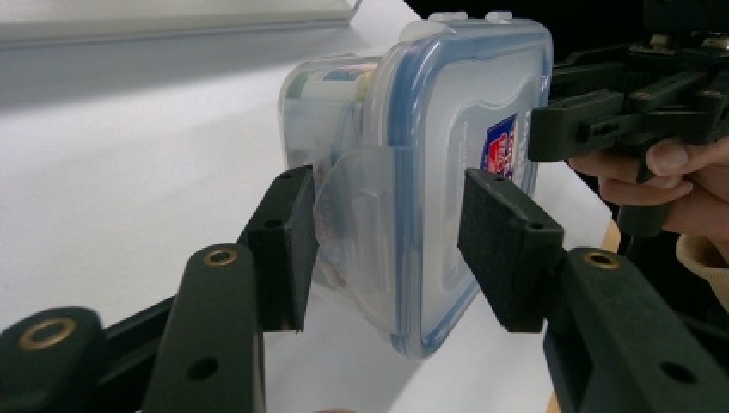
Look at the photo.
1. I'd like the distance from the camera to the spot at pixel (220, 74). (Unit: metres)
0.240 m.
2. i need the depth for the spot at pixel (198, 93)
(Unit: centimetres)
22.2 cm.
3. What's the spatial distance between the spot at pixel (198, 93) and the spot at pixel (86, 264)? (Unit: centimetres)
11.9 cm.
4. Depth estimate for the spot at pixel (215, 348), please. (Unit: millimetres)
53 mm.
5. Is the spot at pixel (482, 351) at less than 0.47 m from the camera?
Yes.
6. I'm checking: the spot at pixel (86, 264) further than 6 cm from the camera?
Yes.
